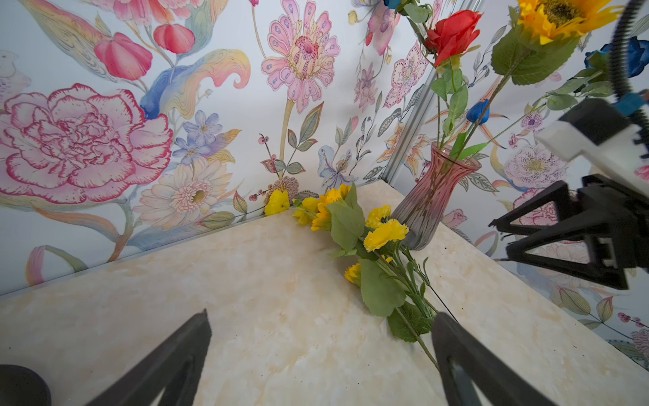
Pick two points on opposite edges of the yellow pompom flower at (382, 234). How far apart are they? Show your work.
True size: about 6.8 cm
Opposite edges: (364, 242), (406, 226)
Size in pixels = sqrt((406 - 364)^2 + (242 - 226)^2) = 45 px
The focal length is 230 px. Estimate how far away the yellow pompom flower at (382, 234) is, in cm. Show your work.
Distance = focal length * true size / size in pixels = 230 * 6.8 / 45 = 34.8 cm
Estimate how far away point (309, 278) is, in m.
0.39
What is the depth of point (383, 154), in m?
0.74
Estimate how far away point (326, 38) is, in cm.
37.4
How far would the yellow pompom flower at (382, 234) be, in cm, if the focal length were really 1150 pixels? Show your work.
Distance = focal length * true size / size in pixels = 1150 * 6.8 / 45 = 173.8 cm
